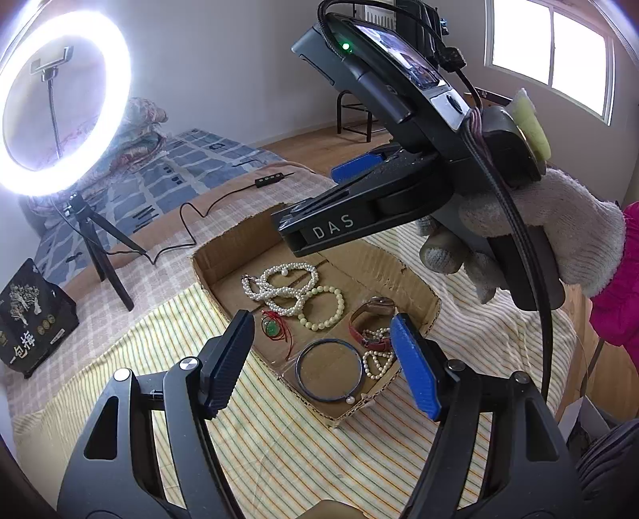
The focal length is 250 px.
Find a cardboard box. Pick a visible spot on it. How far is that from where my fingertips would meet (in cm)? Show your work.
Where the fingertips would meet: pixel (320, 316), depth: about 13.1 cm
Cardboard box: pixel (360, 269), depth: about 31.2 cm
Forward = object depth - fingertip depth = 31.2 - 13.1 = 18.1 cm
Right of the fingertips: about 5.1 cm
Down from the fingertips: about -1.3 cm
Distance = sqrt(forward^2 + right^2 + down^2) = sqrt(18.1^2 + 5.1^2 + (-1.3)^2) = 18.8 cm
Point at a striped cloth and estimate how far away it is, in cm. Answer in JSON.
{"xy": [282, 462], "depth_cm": 16.5}
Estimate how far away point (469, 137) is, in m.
0.067
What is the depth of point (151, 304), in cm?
29.9
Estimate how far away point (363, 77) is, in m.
0.073
